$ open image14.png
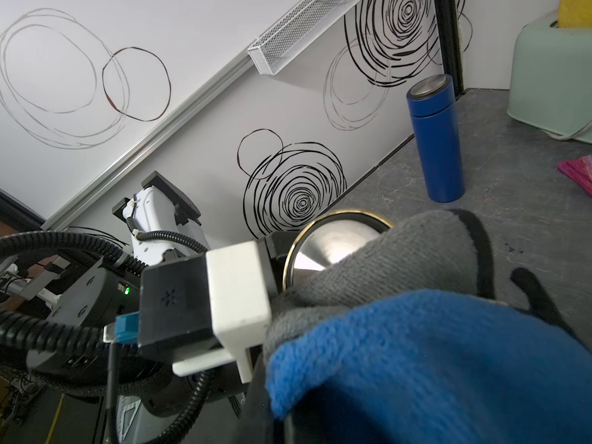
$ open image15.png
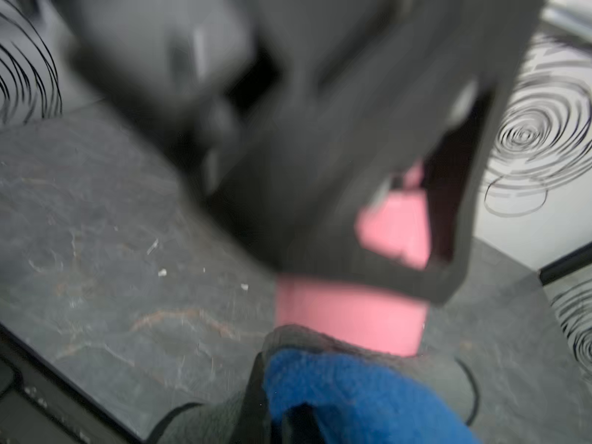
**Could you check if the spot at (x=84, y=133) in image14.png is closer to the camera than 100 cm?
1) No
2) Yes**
2)

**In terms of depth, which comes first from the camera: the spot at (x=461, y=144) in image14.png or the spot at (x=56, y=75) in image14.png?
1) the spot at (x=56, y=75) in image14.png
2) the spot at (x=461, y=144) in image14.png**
1)

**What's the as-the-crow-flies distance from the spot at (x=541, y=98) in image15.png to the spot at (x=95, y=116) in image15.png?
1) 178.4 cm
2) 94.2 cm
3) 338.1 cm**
2)

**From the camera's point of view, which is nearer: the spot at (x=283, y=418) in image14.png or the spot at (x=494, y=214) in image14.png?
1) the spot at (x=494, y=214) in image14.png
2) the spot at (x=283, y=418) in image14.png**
2)

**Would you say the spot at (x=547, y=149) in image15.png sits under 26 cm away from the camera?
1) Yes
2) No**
2)

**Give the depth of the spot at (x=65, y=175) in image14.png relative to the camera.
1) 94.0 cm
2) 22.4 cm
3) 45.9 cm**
3)

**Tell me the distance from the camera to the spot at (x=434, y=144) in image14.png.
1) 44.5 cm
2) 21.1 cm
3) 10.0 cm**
1)

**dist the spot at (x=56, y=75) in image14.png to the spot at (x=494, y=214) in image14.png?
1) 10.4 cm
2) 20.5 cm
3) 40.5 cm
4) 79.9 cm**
4)

